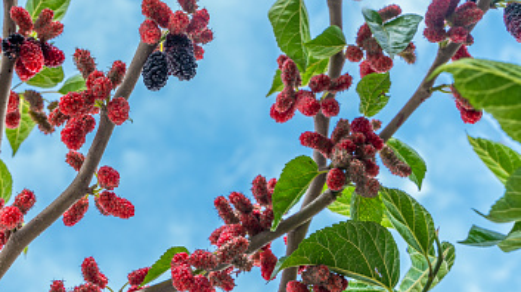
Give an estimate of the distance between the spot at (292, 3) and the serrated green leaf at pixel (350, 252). approximately 0.164 m
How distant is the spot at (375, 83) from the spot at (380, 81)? approximately 0.003 m
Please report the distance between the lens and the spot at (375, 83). approximately 0.544 m
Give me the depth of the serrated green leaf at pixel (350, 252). approximately 0.504 m
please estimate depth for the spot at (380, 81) approximately 0.542 m
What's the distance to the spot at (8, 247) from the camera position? approximately 0.534 m
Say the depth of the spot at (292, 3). approximately 0.580 m
